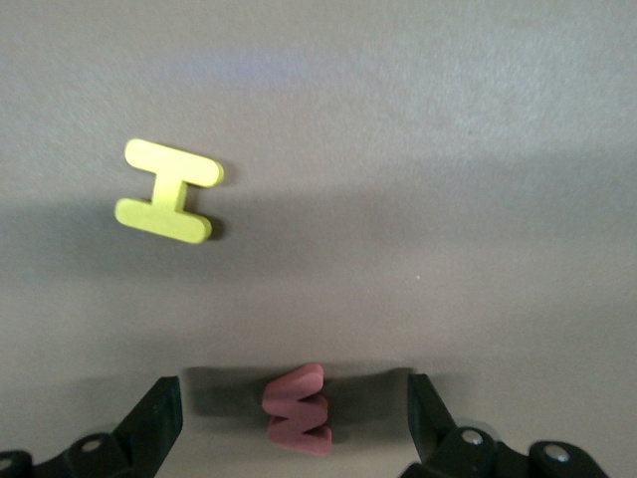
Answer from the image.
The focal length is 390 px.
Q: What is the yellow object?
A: It is a toy letter that looks like an I or an H.
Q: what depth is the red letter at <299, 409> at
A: 0.144 m or so.
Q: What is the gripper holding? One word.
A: Nothing
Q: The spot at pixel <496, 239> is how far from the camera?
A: It's roughly 0.140 m from the lens.
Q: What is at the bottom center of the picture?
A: It is a pinkish-red toy letter that looks like an M or a W.
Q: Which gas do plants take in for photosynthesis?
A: Plants take in carbon dioxide for photosynthesis.
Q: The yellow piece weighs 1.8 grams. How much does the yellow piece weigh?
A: The yellow piece weighs 1.8 grams.
